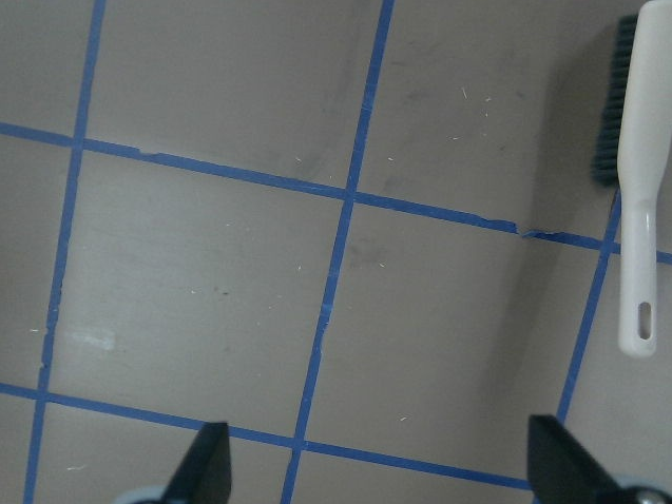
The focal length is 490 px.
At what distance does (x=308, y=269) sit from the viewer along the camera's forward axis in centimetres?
44.2

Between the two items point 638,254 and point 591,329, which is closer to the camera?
point 638,254

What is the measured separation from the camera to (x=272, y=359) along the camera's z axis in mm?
452

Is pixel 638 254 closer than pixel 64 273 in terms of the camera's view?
Yes

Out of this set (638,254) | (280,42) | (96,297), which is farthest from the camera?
(96,297)

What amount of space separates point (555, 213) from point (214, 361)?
33.6 cm

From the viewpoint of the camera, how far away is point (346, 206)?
43.5 centimetres

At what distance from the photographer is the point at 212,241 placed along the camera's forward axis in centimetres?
44.0

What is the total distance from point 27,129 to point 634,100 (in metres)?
0.501

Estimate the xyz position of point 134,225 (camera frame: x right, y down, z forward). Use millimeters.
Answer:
(-180, -24, 438)

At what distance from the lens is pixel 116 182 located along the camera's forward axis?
1.423 ft

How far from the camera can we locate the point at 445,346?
45.1 cm

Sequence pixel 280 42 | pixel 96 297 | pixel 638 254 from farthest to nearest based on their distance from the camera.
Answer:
pixel 96 297, pixel 280 42, pixel 638 254

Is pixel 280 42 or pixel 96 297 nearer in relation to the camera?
pixel 280 42

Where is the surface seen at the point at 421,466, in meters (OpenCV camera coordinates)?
(0.081, 0.204, 0.464)

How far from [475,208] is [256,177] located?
0.195 m

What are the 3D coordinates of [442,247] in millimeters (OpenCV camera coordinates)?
(96, -4, 440)

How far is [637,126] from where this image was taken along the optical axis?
0.373 meters

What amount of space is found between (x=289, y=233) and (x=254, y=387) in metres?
0.148

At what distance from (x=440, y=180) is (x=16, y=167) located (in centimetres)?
37.5

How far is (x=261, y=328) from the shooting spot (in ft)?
1.473

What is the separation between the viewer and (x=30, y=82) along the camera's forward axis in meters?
0.424

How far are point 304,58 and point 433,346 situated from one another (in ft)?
0.919
